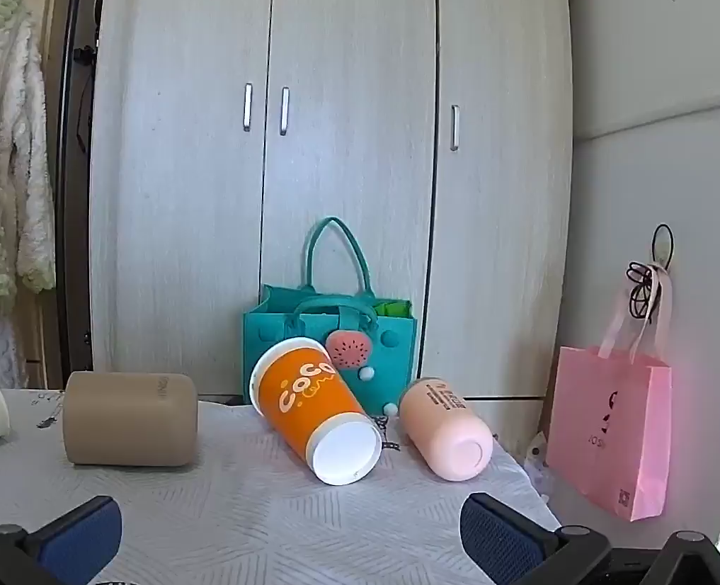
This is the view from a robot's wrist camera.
Order the surface at [306, 316] and the surface at [315, 282] by distance to the camera: which is closest?
surface at [306, 316]
Order the surface at [368, 515] and the surface at [459, 468] by distance to the camera: which is closest?
surface at [368, 515]
Check: the surface at [525, 276] nearer than 700 mm to camera? Return a boolean.
False
Is the surface at [549, 125] less than 1500 mm out from the lens? Return a boolean.
True
Tell me the distance from the viewpoint to the surface at [81, 74]. (in mm) Just the number.
1145
